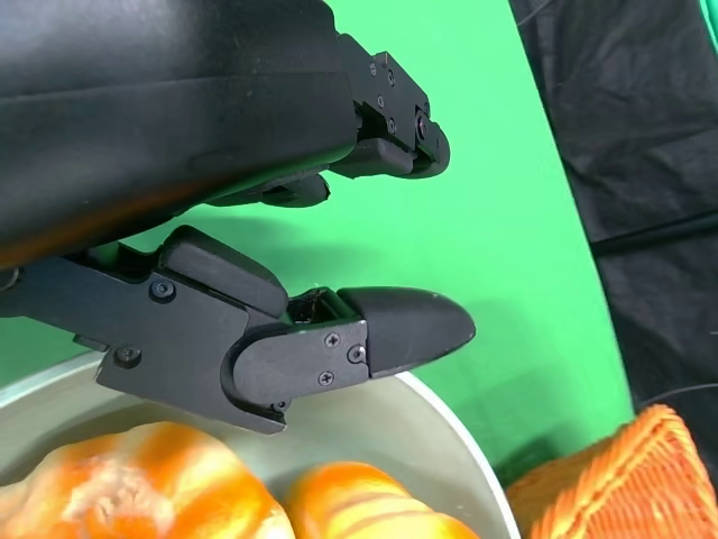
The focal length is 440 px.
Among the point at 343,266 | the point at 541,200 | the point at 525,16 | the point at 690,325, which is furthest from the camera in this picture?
the point at 525,16

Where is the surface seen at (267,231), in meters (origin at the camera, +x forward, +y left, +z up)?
(0.232, 0.052, 0.020)

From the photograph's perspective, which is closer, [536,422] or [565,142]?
[536,422]

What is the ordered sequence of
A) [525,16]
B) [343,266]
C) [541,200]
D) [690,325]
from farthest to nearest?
[525,16]
[690,325]
[541,200]
[343,266]

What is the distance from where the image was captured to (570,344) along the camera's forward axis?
0.37 metres

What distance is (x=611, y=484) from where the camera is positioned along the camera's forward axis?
208mm

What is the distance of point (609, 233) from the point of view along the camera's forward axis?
0.75 metres

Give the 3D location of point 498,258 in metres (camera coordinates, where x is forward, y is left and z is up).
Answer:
(0.339, -0.102, 0.009)

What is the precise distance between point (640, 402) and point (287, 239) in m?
0.74

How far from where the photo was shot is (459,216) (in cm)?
32.3

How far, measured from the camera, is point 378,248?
10.71 inches

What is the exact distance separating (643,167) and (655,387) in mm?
360

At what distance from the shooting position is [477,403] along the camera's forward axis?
28.9 centimetres

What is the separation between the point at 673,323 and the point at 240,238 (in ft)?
2.40

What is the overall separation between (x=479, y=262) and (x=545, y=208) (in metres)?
0.12

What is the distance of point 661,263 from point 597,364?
41.9 centimetres

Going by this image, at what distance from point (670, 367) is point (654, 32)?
51.8 cm

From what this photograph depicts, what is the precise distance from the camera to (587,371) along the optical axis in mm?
375

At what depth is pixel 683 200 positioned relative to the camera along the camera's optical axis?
662mm

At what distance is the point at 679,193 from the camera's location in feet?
2.18

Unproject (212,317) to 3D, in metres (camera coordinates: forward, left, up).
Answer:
(0.100, 0.035, -0.011)

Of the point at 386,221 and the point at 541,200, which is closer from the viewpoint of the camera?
the point at 386,221

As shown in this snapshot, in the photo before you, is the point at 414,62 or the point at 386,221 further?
the point at 414,62
